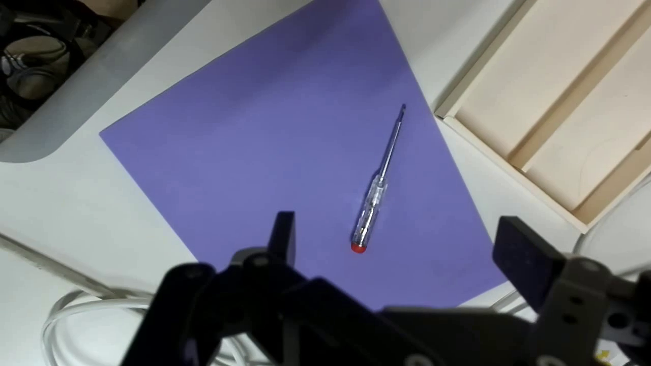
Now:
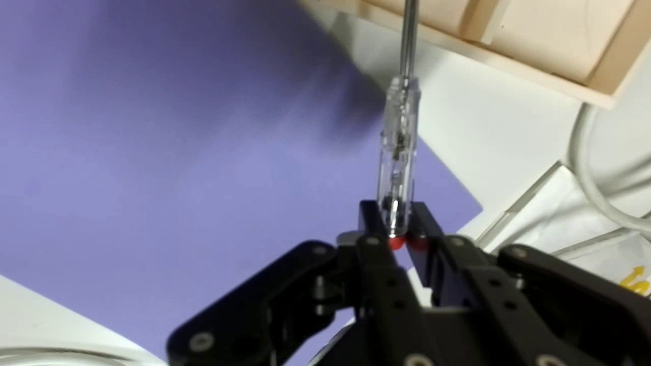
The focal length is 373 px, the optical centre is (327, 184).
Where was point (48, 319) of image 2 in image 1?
hidden
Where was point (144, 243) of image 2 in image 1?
hidden
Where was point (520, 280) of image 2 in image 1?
on the gripper
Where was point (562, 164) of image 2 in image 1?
hidden
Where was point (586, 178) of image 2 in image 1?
hidden
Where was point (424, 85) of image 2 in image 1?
[479, 185]
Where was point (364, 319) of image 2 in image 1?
on the gripper
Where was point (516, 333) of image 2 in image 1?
on the gripper
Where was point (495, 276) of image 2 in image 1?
on the gripper
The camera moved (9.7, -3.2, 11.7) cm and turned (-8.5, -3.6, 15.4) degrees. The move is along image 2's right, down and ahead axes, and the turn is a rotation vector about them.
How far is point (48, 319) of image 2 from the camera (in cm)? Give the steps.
Match in image 1: hidden, so can't triangulate
Depth by eye ≈ 27.0 cm
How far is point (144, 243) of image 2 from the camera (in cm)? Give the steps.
Match in image 1: hidden, so can't triangulate
Depth by eye ≈ 25.1 cm
